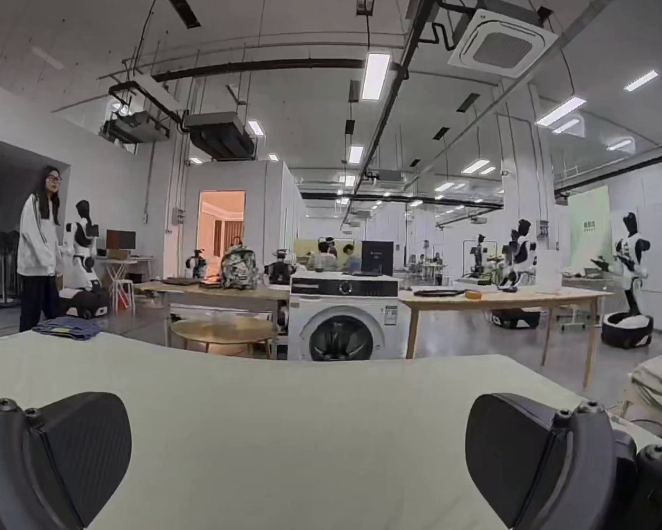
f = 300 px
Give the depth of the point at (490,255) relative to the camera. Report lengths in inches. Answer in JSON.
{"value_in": 249.2}

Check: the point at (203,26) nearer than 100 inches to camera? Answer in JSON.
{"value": false}

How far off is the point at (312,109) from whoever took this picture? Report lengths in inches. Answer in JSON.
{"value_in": 314.4}

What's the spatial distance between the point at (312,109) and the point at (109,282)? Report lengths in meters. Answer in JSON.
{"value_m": 7.047}

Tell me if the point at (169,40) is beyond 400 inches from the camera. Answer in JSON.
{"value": false}

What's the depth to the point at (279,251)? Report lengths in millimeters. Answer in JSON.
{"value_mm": 3045}

